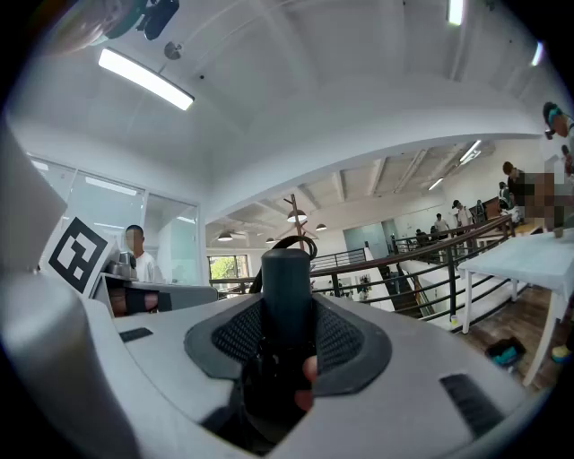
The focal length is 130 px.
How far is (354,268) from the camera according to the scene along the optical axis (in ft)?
4.251

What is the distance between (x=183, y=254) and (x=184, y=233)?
15.16 inches

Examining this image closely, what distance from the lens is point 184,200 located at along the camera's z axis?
6.811ft

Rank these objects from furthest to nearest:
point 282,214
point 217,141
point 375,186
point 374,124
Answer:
point 282,214 > point 375,186 > point 217,141 > point 374,124

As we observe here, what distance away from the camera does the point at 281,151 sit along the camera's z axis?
6.329ft

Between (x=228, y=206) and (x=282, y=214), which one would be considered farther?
(x=282, y=214)

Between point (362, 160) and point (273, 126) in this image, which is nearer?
point (362, 160)

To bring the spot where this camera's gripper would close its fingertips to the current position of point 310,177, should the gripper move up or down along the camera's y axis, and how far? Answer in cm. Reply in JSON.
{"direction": "up", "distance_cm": 74.4}

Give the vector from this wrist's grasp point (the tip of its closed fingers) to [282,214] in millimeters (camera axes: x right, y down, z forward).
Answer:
(-327, -750, 6678)

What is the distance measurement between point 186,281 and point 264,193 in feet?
7.026

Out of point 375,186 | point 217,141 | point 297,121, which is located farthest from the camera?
point 375,186

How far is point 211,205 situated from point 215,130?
150.6 centimetres

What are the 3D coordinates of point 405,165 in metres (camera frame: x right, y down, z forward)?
(4.374, -2.361, 3.844)

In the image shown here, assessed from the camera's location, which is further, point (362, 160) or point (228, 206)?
point (228, 206)

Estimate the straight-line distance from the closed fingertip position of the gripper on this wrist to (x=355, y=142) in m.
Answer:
1.935

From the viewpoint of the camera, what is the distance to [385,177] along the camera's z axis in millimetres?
4643

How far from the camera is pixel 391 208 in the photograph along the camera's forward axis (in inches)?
236.99

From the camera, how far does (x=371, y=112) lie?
4.512 ft

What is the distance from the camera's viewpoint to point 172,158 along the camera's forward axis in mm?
1940

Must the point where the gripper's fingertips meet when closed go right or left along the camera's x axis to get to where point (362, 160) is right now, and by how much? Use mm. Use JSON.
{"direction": "right", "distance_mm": 949}

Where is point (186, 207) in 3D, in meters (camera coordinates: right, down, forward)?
(-1.923, -0.397, 2.195)

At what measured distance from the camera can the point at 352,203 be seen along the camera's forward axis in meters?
6.928

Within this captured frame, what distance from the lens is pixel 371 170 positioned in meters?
4.469

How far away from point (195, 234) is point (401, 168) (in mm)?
6796

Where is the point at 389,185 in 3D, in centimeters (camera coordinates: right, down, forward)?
(468.8, -201.7, 527.8)

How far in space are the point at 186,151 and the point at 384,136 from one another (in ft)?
11.410

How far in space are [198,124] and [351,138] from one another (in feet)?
8.567
